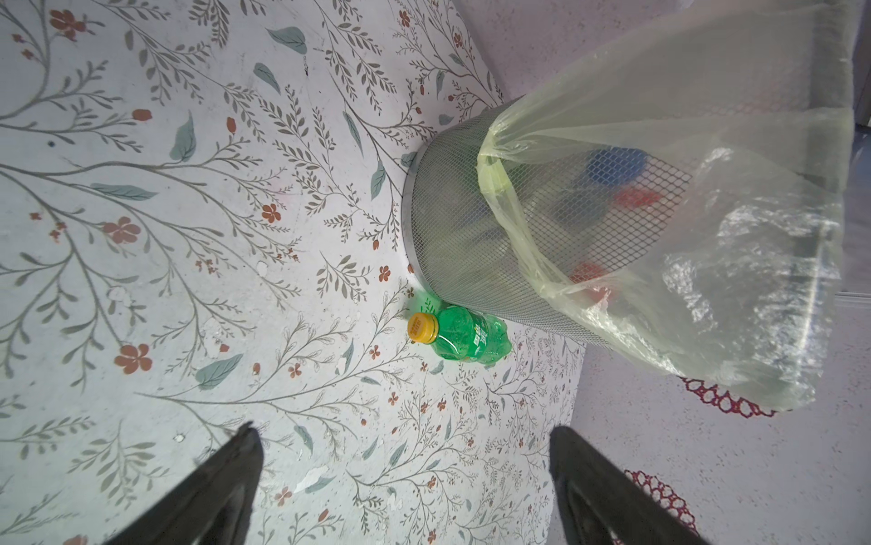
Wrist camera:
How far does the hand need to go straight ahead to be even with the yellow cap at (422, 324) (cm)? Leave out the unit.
19.8
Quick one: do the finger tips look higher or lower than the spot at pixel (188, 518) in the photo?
higher
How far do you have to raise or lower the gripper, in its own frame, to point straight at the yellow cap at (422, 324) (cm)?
down by 10.3
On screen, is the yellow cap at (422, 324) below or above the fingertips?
above
